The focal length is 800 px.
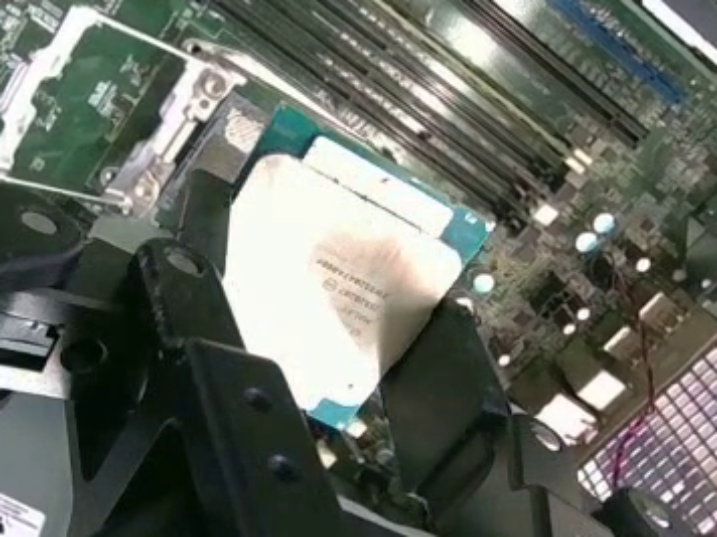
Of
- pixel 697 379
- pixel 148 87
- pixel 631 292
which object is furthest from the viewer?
pixel 631 292

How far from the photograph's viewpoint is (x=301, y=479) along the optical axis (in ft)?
0.26

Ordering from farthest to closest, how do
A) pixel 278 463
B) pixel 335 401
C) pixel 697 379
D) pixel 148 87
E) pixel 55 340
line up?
pixel 697 379 → pixel 148 87 → pixel 335 401 → pixel 55 340 → pixel 278 463

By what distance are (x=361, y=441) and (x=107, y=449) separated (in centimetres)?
26.5

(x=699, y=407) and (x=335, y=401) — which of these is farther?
(x=699, y=407)

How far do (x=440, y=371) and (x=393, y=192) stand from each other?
0.03m

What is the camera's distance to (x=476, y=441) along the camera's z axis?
0.13 meters

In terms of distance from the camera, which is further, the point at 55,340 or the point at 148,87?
the point at 148,87

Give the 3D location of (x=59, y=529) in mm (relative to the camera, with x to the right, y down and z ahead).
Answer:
(-91, 80, 230)

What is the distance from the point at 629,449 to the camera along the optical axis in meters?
0.31

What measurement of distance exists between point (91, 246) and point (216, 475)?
0.177 ft

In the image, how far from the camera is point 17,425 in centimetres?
25.3

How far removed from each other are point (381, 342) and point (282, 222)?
32 millimetres

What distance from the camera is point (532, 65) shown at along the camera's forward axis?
292 mm

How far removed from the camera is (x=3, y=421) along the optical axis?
24.9 centimetres

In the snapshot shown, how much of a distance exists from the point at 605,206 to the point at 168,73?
17.2cm

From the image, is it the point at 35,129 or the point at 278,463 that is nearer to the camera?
the point at 278,463

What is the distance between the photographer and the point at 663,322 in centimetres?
32.6

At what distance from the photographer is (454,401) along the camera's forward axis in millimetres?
139

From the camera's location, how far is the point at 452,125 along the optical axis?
298mm

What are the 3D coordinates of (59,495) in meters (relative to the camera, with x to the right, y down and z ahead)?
(-0.095, 0.072, 0.241)

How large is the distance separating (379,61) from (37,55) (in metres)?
0.12

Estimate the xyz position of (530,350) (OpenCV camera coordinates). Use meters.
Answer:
(0.072, 0.035, 0.344)
